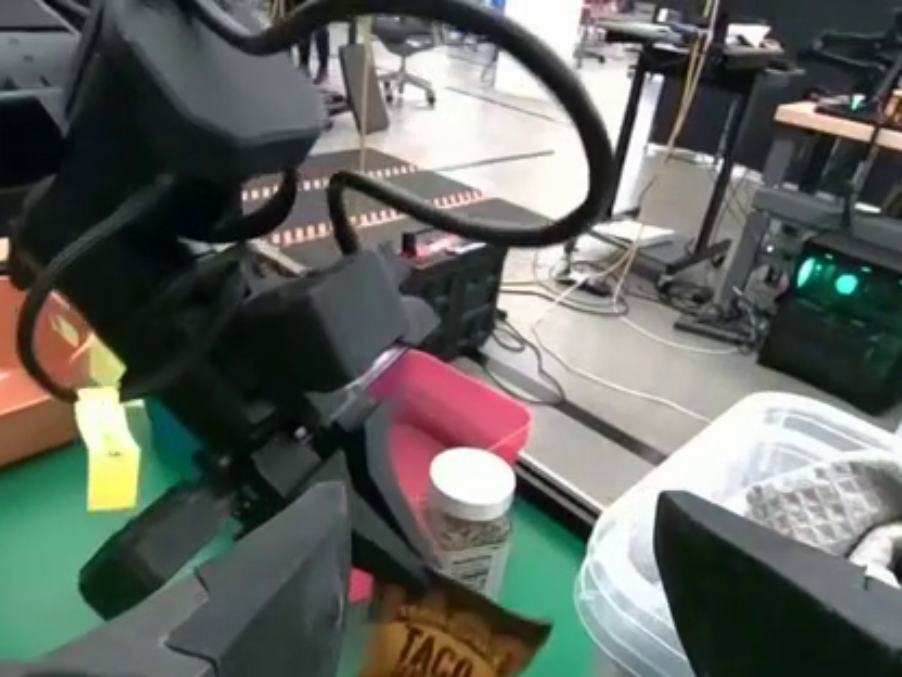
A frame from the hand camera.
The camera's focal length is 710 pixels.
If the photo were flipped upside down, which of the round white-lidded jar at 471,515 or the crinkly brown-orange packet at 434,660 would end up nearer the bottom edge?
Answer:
the round white-lidded jar
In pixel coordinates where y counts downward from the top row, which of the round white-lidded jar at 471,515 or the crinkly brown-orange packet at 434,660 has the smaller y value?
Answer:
the round white-lidded jar
